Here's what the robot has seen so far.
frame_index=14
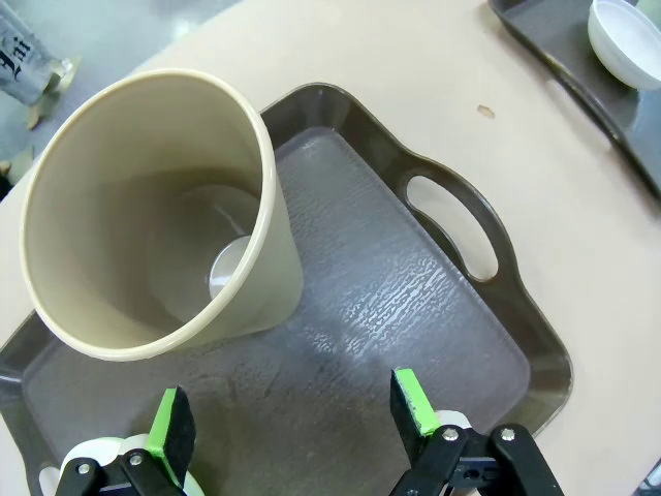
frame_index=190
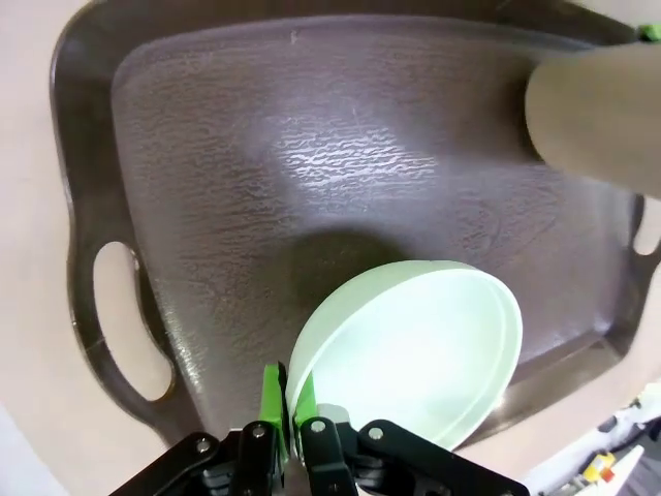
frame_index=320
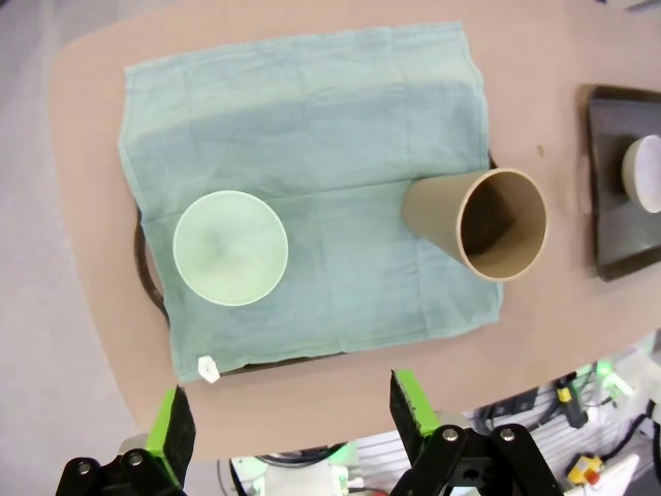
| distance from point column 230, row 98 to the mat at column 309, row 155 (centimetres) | 10.7 |
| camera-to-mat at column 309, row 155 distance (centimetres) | 38.9 |
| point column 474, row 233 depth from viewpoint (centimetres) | 37.6 |
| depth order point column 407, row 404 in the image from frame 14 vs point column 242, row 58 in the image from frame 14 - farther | point column 242, row 58 in the image from frame 14 |
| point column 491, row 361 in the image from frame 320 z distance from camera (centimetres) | 47.9 |
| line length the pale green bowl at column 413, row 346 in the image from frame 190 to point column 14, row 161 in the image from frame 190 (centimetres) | 21.8 |
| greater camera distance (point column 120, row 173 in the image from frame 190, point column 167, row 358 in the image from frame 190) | point column 167, row 358 in the image from frame 190 |
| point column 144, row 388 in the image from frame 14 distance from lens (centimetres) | 23.9 |
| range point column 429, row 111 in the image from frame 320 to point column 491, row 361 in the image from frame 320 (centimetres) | 34.4 |
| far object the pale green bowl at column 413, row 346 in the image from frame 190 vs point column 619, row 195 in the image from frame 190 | point column 619, row 195 in the image from frame 190 |
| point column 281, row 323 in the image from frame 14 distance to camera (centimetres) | 24.1 |
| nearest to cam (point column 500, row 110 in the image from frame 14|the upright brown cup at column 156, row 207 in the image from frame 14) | upright brown cup at column 156, row 207 in the image from frame 14 |
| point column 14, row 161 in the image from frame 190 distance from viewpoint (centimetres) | 13.5 |
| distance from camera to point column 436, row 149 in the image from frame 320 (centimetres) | 39.7 |
